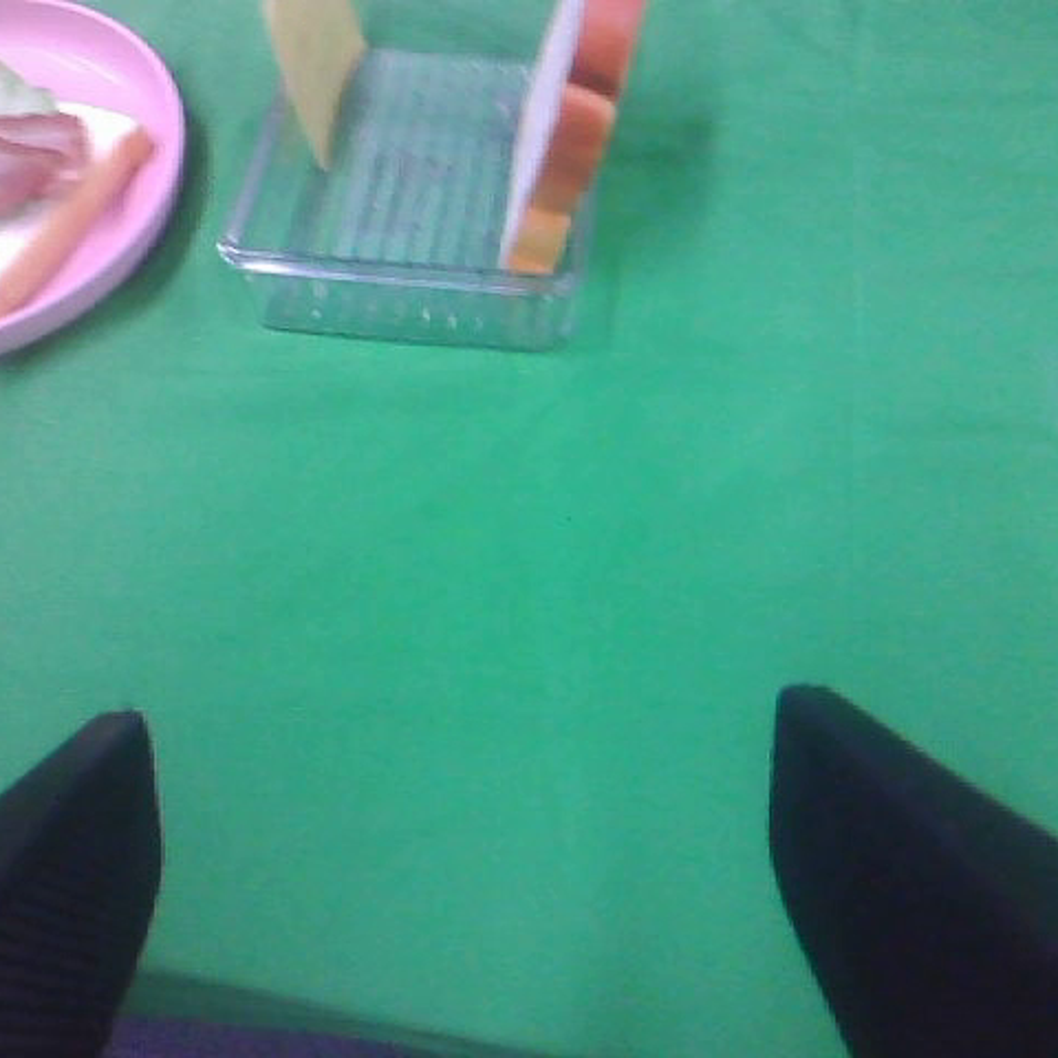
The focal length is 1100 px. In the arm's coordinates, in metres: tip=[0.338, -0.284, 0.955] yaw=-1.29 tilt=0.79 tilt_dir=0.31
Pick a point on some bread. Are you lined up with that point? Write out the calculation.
Bread: at (587, 49)
Going straight down, the gripper lands at: (451, 911)
Offset right in the picture ~ 0.044 m
Offset up in the picture ~ 0.252 m
Picture right, in the arm's axes = (cos(yaw), sin(yaw)) = (cos(-1.29), sin(-1.29)) = (0.277, -0.961)
Picture up, in the arm's axes = (-sin(yaw), cos(yaw)) = (0.961, 0.277)
Move = offset right * picture right + offset up * picture up = 0.044 * (0.277, -0.961) + 0.252 * (0.961, 0.277) = (0.254, 0.028) m
New position = tip + move = (0.338, -0.284) + (0.254, 0.028) = (0.592, -0.256) m
Distance to move = sqrt(0.254**2 + 0.028**2) = 0.256 m
Lined up (within 0.02 m)? 0.256 >= 0.02, so no
